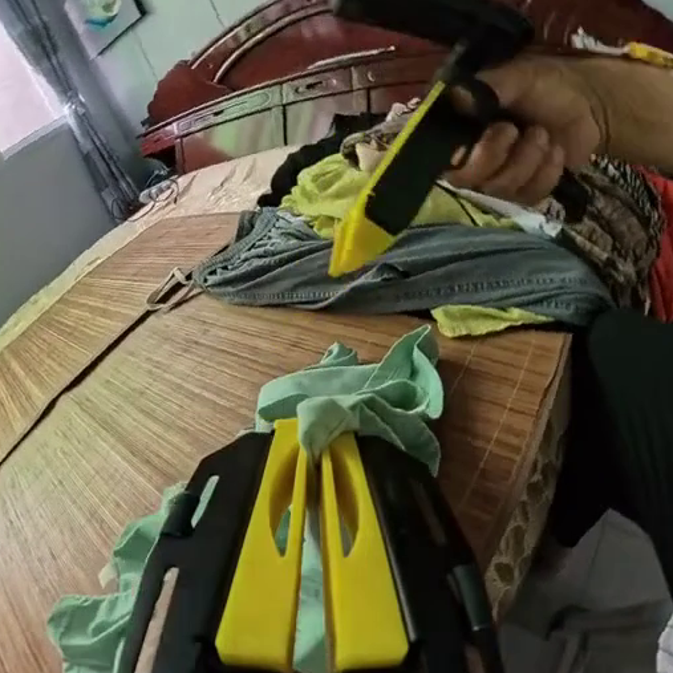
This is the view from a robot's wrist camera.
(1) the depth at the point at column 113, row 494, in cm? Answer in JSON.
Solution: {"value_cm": 44}
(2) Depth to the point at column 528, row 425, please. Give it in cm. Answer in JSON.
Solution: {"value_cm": 39}
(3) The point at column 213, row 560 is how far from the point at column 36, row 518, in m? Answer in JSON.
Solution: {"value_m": 0.63}
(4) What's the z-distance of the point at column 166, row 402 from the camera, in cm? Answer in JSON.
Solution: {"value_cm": 57}
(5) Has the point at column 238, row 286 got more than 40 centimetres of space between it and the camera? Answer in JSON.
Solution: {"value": true}
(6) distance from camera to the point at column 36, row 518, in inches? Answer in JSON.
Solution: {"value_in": 17}
